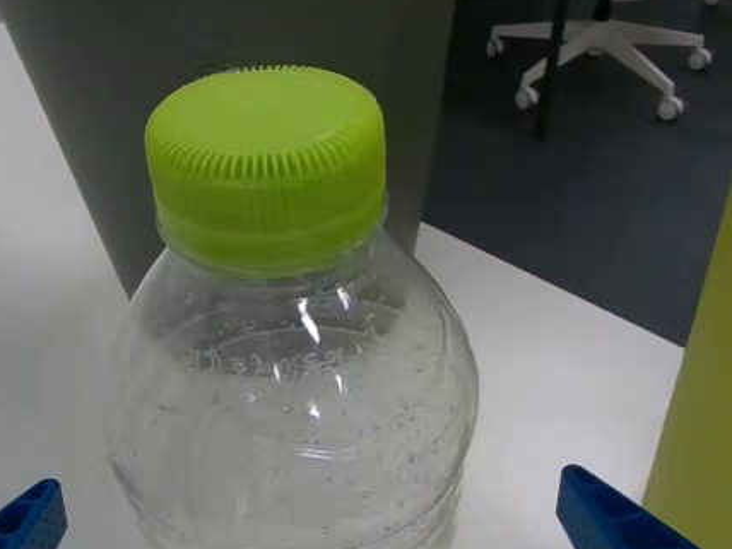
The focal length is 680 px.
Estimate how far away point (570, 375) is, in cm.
31.6
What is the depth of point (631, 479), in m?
0.272
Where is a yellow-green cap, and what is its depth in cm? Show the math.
Pixel: (277, 173)
Edges: (149, 171), (383, 171)
Apparent span = 383 - 149 = 234 px
Physical span ~ 2.9 cm
Distance = focal length * physical span / apparent span = 680 * 2.9 / 234 = 8.4 cm
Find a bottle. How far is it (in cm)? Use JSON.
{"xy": [295, 426], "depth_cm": 9.1}
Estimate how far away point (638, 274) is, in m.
1.465
